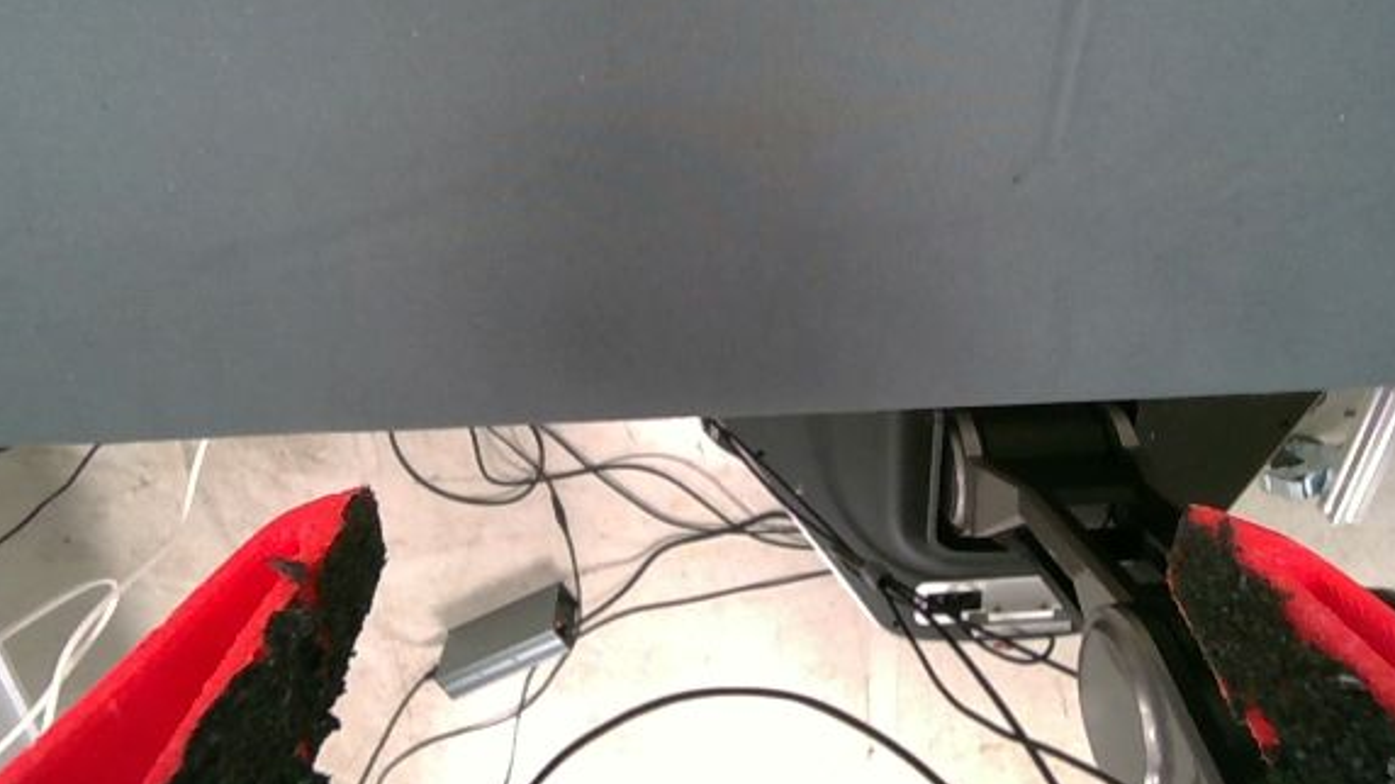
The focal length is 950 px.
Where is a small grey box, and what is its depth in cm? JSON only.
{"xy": [527, 631], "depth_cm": 140.8}
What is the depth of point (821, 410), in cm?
26.5
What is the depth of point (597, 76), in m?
0.227
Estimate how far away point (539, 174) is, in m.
0.237
